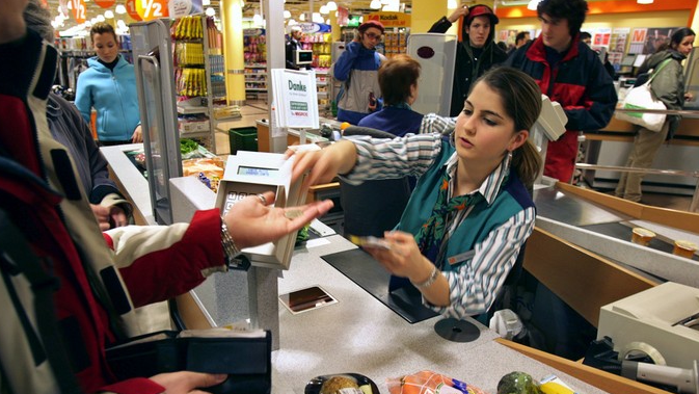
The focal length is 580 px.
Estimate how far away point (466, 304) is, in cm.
107.3
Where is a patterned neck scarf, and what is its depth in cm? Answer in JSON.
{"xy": [441, 216], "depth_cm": 128.2}
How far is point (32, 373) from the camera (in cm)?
58.4
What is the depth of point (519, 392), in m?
0.934
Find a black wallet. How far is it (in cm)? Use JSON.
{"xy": [202, 359], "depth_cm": 75.2}
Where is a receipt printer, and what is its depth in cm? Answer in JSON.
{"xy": [687, 327], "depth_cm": 109.0}
